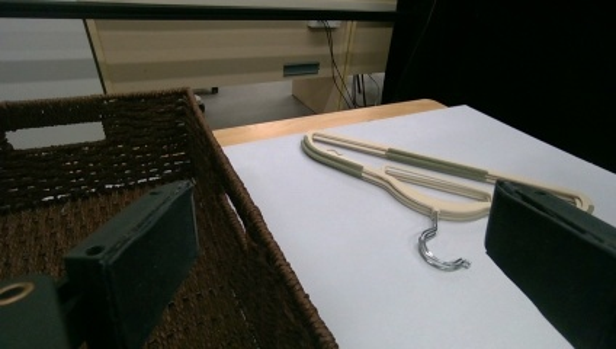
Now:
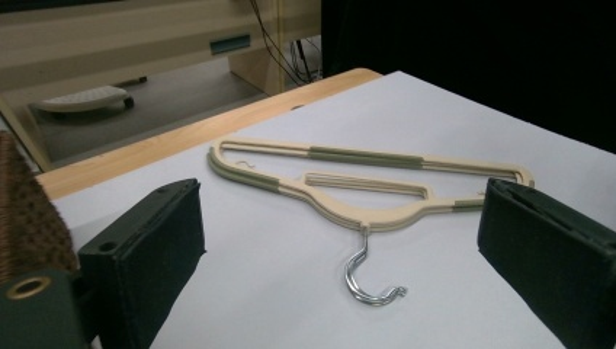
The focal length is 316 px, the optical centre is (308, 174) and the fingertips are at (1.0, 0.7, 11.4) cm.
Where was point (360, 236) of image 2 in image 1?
[430, 220]
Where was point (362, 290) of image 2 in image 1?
[432, 256]
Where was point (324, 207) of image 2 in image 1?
[401, 192]
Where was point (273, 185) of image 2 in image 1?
[358, 170]
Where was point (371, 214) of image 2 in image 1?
[441, 203]
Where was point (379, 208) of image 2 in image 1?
[449, 201]
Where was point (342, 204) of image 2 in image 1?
[416, 192]
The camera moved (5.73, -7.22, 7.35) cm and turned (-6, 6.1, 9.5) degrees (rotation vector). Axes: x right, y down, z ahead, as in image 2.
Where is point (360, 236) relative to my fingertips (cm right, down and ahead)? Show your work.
In image 1: (430, 220)
Lens distortion: small
Corrected for the turn = (430, 220) rotated by (6, -6.1, -9.5) degrees = (395, 169)
Shift in y = 169 - 236 = -67 px
Pixels from centre = 169 - 174 = -5 px
Depth = (focal length · move down - pixels from centre · move ahead) / shift = (316 · (-7.22) - (-5) · 7.35) / (-67) = (-2281.52 - (-36.75)) / (-67) = -2244.77 / (-67) = 33.5 cm
Right of the camera = (x - centre x) · depth / focal length = (360 - 308) · 33.5 / 316 = 5.5 cm
Down from the camera = (y - centre y) · depth / focal length = (236 - 174) · 33.5 / 316 = 6.6 cm
From the fingertips = (right, down, depth) - fingertips = (5.5, 6.6, 33.5) - (1.0, 0.7, 11.4) = (4.5, 5.9, 22.1) cm
Would the fingertips close on that exact spot? no
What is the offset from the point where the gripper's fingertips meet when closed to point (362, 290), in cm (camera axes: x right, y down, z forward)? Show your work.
In image 1: (432, 256)
Lens distortion: small
Corrected for the turn = (432, 256) rotated by (6, -6.1, -9.5) degrees = (401, 202)
Shift in y = 202 - 290 = -88 px
Pixels from centre = 202 - 174 = 28 px
Depth = (focal length · move down - pixels from centre · move ahead) / shift = (316 · (-7.22) - 28 · 7.35) / (-88) = (-2281.52 - 205.8) / (-88) = -2487.32 / (-88) = 28.3 cm
Right of the camera = (x - centre x) · depth / focal length = (362 - 308) · 28.3 / 316 = 4.8 cm
Down from the camera = (y - centre y) · depth / focal length = (290 - 174) · 28.3 / 316 = 10.4 cm
From the fingertips = (right, down, depth) - fingertips = (4.8, 10.4, 28.3) - (1.0, 0.7, 11.4) = (3.8, 9.7, 16.9) cm
Would the fingertips close on that exact spot? no
